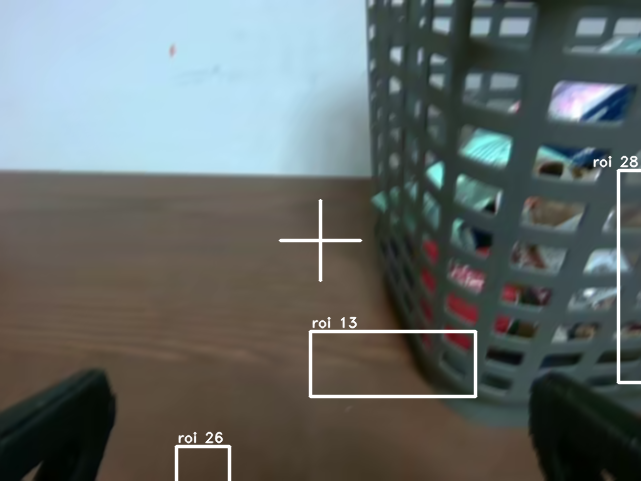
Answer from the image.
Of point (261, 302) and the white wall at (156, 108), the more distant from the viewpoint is the white wall at (156, 108).
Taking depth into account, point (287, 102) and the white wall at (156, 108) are 18.0 cm apart.
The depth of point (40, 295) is 38.7 cm.
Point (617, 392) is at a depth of 26.2 cm.
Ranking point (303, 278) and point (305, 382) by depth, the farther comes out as point (303, 278).
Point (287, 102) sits 57.7 cm from the camera.
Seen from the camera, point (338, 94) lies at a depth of 56.8 cm.
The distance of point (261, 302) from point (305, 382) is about 9.7 cm.
